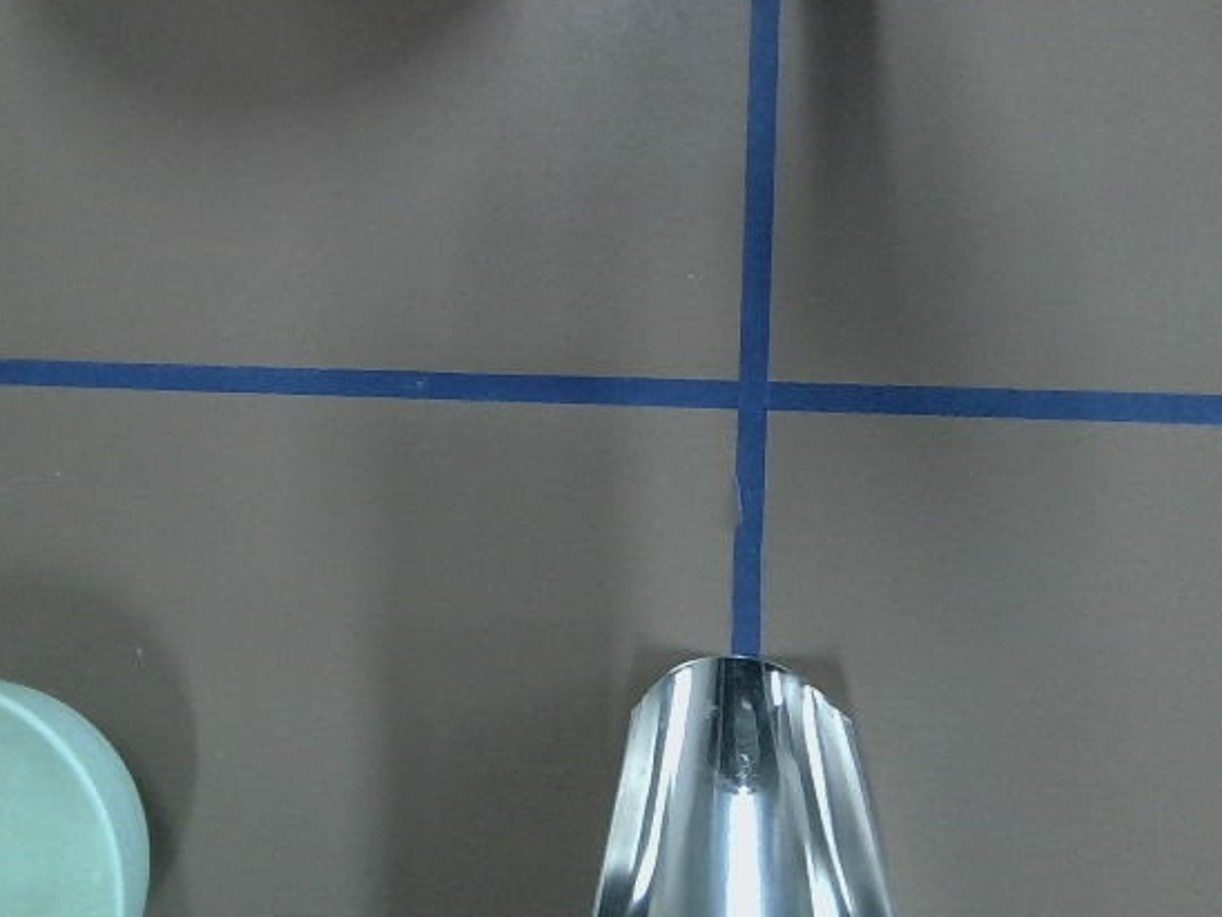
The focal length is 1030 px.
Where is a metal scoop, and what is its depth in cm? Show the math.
Location: (741, 806)
Edges: (618, 787), (864, 787)
Size in the image = 864 - 618 = 246 px
Real size ~ 8.1 cm
Depth = focal length * real size / size in the image = 1030 * 8.1 / 246 = 33.9 cm
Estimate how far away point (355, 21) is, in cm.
38.8
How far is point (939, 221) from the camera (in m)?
0.359
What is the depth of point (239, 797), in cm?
37.7
